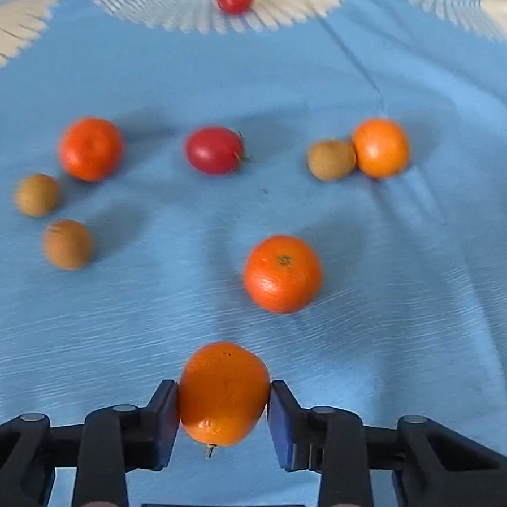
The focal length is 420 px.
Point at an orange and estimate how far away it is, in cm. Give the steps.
Position in the image: (282, 272)
Edges: (255, 247), (310, 302)
Apparent size = √((310 - 255)² + (302 - 247)²) = 78 px
Real size ≈ 3.6 cm
Depth = focal length · real size / apparent size = 420 · 3.6 / 78 = 19.4 cm
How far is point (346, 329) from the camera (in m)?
0.202
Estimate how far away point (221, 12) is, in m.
0.304
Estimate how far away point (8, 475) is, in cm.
6.6
